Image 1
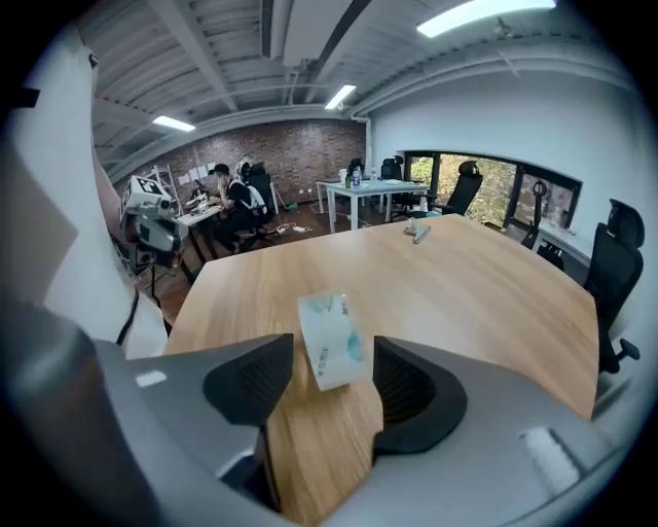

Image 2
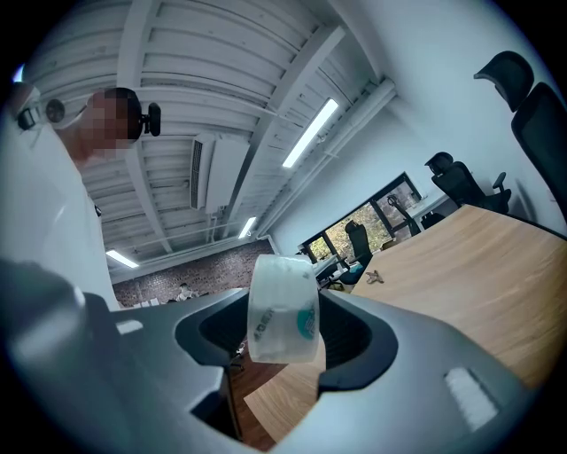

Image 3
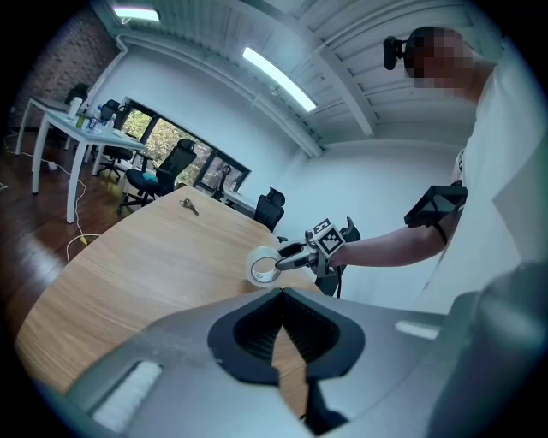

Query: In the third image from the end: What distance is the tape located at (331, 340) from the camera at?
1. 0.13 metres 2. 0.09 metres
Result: 1. 0.13 metres
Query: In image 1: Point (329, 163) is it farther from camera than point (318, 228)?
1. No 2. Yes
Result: 2. Yes
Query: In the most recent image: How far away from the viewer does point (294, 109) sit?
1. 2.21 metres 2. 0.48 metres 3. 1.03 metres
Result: 1. 2.21 metres
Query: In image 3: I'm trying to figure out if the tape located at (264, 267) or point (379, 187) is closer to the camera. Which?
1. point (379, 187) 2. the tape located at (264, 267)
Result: 2. the tape located at (264, 267)
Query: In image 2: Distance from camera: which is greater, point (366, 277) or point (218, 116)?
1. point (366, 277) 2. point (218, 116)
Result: 2. point (218, 116)
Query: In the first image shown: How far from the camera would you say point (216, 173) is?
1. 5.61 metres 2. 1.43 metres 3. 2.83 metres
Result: 2. 1.43 metres
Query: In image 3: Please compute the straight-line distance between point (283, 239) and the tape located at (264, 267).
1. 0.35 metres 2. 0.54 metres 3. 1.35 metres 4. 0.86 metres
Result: 3. 1.35 metres
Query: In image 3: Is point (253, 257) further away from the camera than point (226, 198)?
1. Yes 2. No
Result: 2. No
